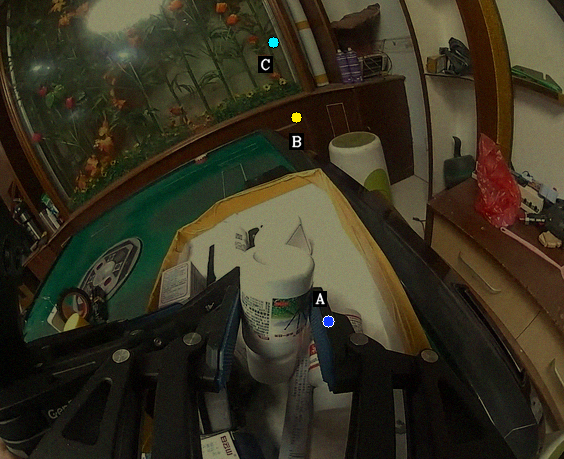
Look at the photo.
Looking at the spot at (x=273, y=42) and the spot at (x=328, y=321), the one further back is the spot at (x=273, y=42).
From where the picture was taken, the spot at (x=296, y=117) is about 52.0 in away.
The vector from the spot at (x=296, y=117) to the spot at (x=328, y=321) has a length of 55.7 in.
